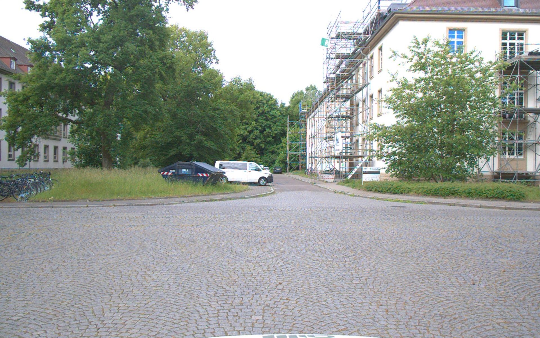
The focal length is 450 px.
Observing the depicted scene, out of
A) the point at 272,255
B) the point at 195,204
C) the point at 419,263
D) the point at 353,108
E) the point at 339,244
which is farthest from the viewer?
the point at 353,108

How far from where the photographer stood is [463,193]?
75.1ft

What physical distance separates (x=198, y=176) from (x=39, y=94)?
19757 millimetres

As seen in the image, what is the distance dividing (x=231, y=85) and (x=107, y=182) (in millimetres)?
43539

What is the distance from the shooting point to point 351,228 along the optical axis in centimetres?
1120

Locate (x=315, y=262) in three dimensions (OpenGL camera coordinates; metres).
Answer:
(0.65, -1.48, -7.31)

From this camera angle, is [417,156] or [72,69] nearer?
[417,156]

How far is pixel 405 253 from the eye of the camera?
8081 mm

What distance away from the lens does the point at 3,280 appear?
6186 millimetres

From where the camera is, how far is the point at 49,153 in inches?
2533

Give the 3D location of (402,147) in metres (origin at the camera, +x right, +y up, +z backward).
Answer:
(7.88, 1.12, -28.04)

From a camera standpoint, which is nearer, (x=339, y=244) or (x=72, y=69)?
(x=339, y=244)

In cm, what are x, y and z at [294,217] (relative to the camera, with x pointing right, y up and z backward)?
(61, -144, -1355)

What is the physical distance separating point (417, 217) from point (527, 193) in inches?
435

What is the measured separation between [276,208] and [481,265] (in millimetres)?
9308

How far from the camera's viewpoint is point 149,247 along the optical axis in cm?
850

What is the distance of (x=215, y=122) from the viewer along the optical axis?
5402cm

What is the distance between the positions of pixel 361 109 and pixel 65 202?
3145 centimetres

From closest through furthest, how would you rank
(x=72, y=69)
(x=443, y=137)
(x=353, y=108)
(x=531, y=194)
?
(x=531, y=194), (x=443, y=137), (x=72, y=69), (x=353, y=108)

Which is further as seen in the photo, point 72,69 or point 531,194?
point 72,69

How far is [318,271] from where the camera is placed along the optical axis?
6745 millimetres

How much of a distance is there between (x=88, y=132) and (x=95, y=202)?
2596cm

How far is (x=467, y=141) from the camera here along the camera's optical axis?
87.0ft
